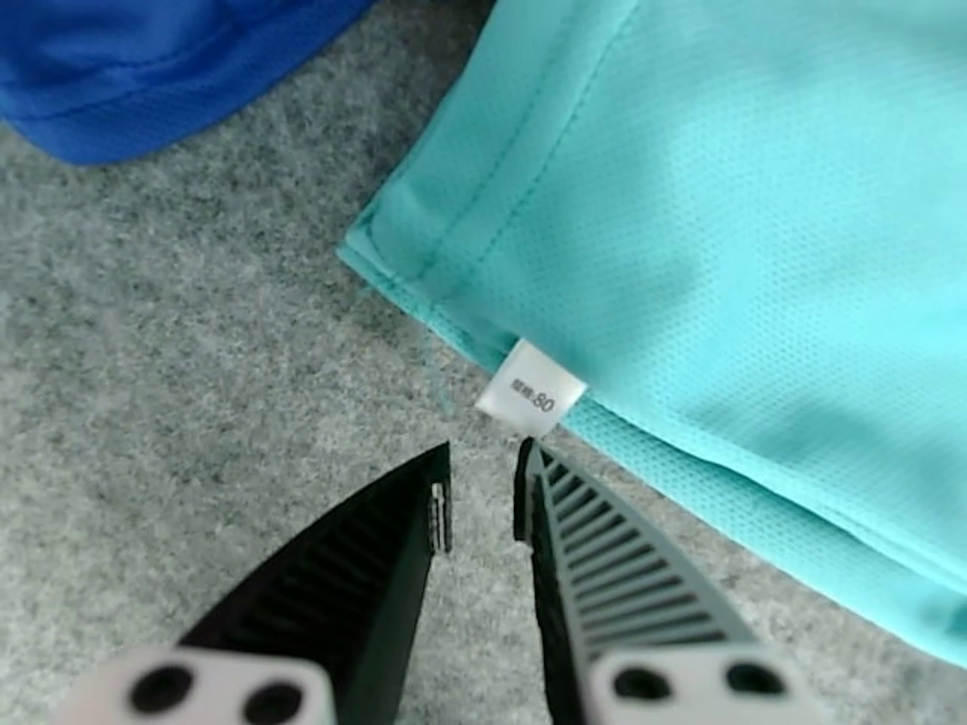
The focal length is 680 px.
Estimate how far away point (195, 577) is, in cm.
15.3
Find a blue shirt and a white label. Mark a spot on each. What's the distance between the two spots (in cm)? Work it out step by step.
Blue shirt: at (150, 59), depth ≈ 11.6 cm
White label: at (528, 399), depth ≈ 13.0 cm
Gap in the image plane ≈ 8.7 cm
Depth gap = 13.0 − 11.6 = 1.4 cm
Total distance = √(gap in the image plane² + depth gap²) = √(8.7² + 1.4²) = 8.8 cm
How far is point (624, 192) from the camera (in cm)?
11.8
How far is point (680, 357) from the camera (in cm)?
12.2
